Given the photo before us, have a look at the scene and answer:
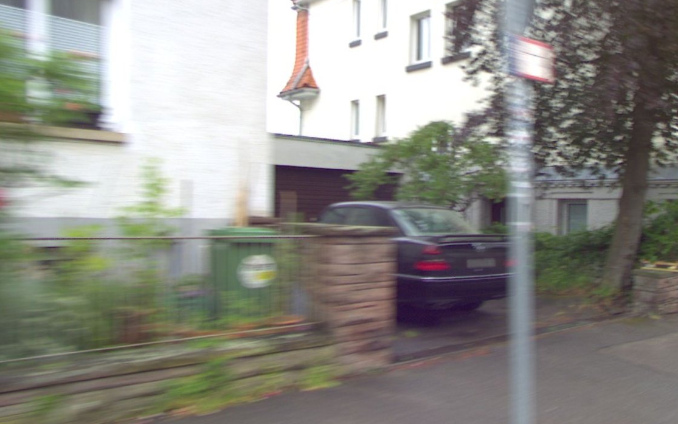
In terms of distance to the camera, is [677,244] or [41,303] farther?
[677,244]

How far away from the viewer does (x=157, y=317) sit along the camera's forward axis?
5.04 metres

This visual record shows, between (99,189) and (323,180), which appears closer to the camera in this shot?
(99,189)

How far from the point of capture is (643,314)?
795 centimetres

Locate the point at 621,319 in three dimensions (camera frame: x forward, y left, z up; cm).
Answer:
(760, -367, -133)

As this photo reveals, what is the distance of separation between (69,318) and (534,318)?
5.54m

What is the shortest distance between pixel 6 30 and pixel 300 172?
846 centimetres

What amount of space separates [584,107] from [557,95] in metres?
0.41

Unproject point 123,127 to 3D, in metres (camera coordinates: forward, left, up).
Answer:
(6.82, 2.36, 0.90)

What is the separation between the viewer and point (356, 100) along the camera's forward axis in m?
19.5

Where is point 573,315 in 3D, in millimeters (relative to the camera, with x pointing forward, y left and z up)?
(7652, -3044, -1290)

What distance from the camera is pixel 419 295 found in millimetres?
6813

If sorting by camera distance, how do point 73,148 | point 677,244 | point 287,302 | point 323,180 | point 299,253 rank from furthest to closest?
1. point 323,180
2. point 677,244
3. point 73,148
4. point 287,302
5. point 299,253

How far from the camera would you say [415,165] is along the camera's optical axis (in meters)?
11.9

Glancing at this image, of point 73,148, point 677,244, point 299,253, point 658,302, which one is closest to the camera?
point 299,253

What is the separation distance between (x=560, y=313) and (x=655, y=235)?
7.28ft

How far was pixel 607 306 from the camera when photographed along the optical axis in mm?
8175

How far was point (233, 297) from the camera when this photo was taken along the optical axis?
15.3ft

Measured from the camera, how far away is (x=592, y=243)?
9750 mm

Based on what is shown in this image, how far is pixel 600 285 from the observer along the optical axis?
877 centimetres

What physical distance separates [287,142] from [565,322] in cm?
607

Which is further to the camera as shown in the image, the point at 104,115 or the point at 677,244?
the point at 677,244

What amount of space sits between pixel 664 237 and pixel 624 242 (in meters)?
0.57
